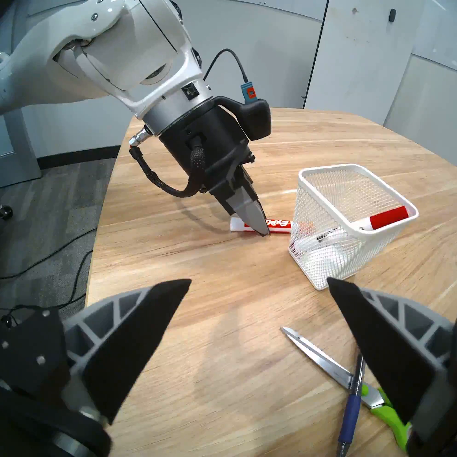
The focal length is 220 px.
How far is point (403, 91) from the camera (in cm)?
228.3
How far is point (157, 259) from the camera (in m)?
0.25
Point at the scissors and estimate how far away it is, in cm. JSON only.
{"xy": [375, 399], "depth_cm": 16.6}
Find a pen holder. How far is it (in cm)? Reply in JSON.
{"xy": [336, 195], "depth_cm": 26.4}
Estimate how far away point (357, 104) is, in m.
2.22
